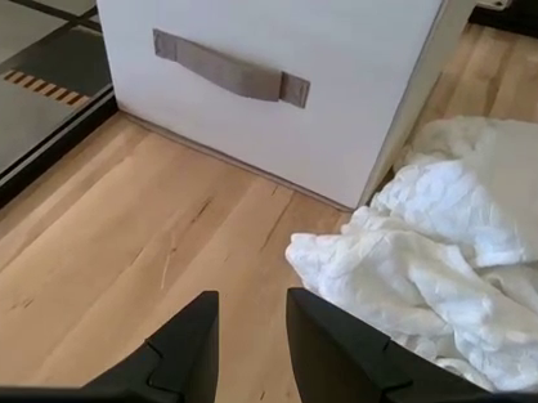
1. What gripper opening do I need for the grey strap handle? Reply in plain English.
26 mm, roughly.
